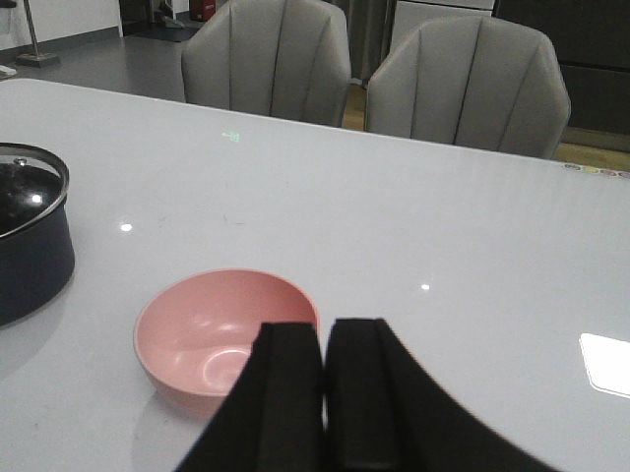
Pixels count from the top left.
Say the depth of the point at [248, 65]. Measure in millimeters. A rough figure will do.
~1429 mm
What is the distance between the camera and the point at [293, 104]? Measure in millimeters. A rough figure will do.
~1426 mm
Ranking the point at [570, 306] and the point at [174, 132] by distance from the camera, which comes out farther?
the point at [174, 132]
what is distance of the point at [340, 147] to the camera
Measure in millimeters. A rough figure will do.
~841 mm
